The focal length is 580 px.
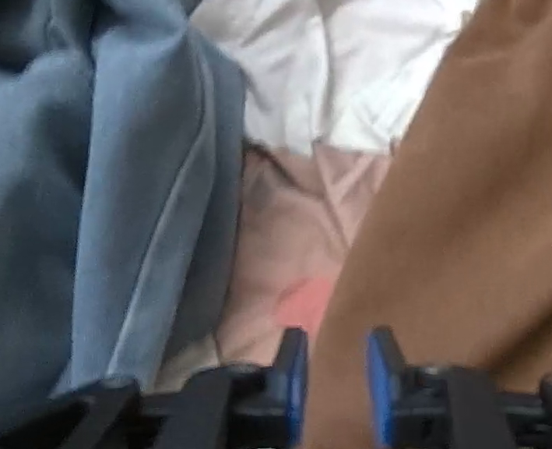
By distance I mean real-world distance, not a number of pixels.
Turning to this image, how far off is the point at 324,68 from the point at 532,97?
0.419ft

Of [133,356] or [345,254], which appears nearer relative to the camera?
[133,356]

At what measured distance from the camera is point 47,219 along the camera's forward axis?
0.226 metres

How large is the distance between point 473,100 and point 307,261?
0.129 metres

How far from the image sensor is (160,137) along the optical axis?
0.237 m

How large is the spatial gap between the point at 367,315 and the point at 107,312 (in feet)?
0.393

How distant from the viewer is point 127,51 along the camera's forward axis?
229 millimetres

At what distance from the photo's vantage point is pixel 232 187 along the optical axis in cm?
30.4

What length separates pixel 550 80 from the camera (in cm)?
30.0

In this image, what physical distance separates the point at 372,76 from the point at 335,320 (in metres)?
0.164

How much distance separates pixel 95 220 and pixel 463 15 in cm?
26.7

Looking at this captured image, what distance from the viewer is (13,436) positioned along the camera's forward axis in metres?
0.080

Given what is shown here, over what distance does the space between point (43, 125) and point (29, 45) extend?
3.64 inches

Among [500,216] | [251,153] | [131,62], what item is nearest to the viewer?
[131,62]

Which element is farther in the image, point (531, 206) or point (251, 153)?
point (251, 153)

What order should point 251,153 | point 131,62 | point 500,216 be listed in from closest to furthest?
point 131,62, point 500,216, point 251,153

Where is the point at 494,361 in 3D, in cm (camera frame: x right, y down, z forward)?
(10.0, 6.5, 24.6)

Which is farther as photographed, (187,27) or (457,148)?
(457,148)

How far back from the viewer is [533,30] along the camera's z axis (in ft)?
1.074

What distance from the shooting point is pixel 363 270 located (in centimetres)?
27.6

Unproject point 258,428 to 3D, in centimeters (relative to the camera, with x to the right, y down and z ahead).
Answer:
(-0.3, 3.6, 9.6)

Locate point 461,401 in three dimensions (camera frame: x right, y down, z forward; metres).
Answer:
(0.030, 0.030, 0.088)

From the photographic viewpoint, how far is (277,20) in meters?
0.356
